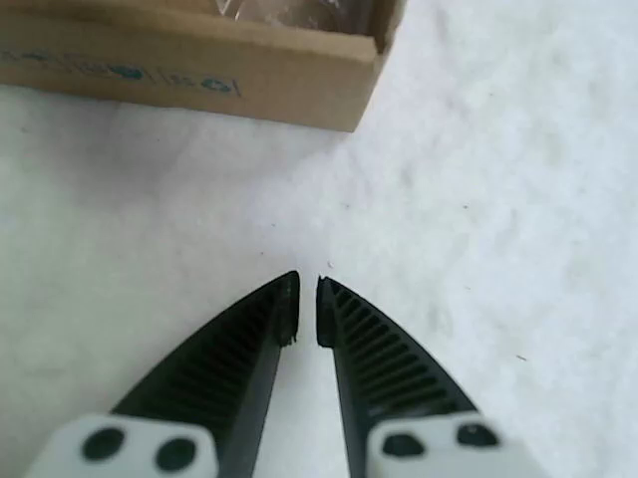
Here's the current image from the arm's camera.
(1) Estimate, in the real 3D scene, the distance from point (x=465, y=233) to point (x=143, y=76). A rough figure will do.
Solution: ~4 in
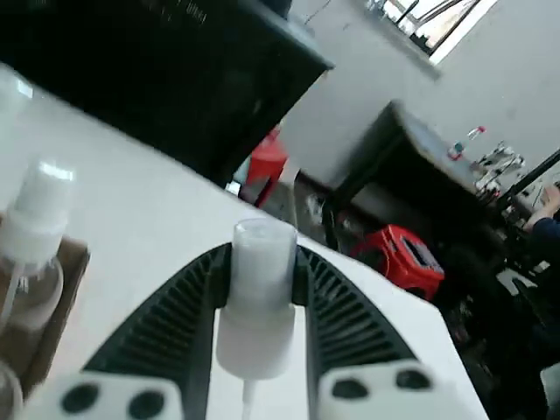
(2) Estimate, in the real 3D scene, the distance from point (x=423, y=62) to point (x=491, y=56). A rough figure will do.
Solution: ~12 in
